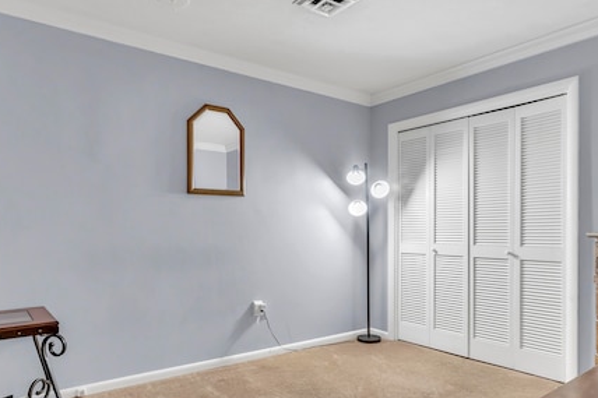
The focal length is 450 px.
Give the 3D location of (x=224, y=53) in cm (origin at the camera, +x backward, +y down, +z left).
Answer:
(-356, -113, 59)

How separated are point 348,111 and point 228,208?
1.69 m

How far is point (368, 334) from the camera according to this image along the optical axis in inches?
169

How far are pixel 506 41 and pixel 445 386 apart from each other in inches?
98.8

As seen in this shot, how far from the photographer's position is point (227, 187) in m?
3.55

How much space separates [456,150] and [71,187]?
299 centimetres

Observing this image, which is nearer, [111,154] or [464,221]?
[111,154]

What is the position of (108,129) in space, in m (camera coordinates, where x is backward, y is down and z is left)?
(-3.01, -0.46, 1.28)

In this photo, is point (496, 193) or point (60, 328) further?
point (496, 193)

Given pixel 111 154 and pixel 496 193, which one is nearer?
pixel 111 154

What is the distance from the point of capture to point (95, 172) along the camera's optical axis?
295 centimetres

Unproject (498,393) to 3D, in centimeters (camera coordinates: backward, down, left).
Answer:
(-288, 128, -131)

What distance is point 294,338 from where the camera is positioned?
3887mm

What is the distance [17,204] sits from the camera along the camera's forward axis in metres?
2.65

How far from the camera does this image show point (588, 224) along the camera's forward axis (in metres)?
3.02

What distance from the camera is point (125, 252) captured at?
3.02 meters

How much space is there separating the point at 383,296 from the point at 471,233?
3.71ft

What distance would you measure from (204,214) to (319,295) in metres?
1.37

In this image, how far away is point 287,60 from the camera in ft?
12.2

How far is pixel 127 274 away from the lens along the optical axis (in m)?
3.02

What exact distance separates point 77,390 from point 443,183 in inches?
127
